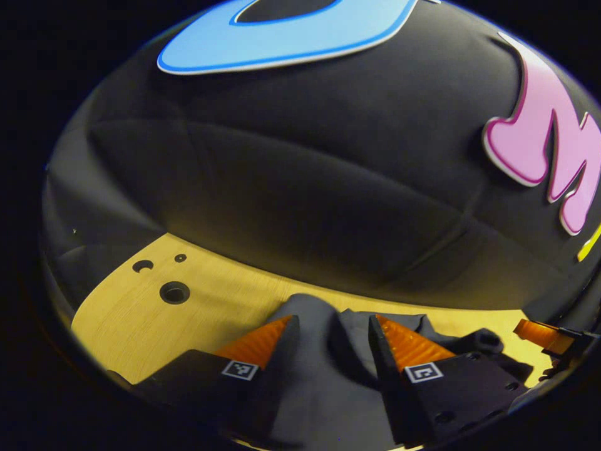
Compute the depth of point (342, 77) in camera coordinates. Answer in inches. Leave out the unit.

4.3

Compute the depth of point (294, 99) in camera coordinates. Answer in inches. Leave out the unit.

5.0

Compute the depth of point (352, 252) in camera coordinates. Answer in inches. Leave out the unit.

9.3

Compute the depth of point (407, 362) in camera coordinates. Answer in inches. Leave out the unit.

2.5

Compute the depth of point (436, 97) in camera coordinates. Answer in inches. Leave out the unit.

3.8

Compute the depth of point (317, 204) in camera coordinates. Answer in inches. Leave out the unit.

7.5

